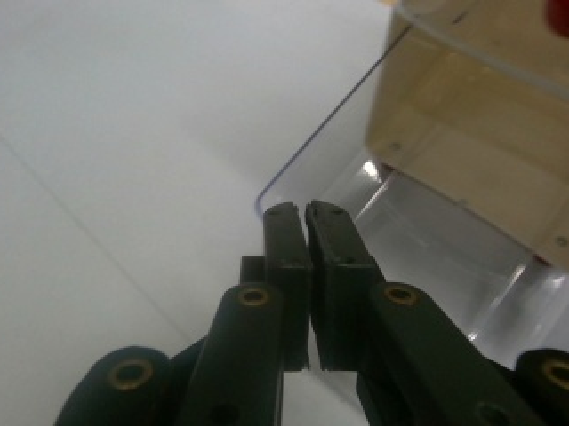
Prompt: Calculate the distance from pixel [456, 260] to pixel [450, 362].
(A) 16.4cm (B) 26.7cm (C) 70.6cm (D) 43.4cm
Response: (A)

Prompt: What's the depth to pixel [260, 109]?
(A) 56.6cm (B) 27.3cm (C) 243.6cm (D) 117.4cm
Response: (B)

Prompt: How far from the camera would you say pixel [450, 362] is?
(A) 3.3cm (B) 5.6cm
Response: (B)

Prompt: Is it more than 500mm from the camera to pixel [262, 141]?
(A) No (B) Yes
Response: (A)

